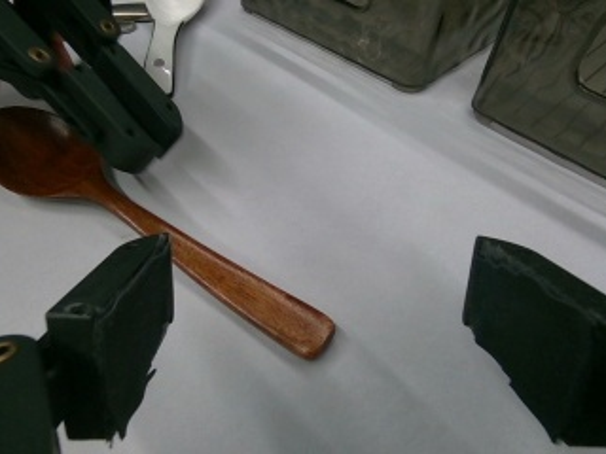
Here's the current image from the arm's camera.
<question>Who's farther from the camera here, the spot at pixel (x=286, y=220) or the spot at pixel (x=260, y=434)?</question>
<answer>the spot at pixel (x=286, y=220)</answer>
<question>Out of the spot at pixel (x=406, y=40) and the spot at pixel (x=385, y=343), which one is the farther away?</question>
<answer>the spot at pixel (x=406, y=40)</answer>
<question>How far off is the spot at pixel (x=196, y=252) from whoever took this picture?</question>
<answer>around 152 mm</answer>
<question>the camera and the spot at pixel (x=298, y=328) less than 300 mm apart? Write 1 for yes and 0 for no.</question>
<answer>1</answer>
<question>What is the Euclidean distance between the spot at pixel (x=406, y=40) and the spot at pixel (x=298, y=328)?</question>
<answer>around 147 mm</answer>
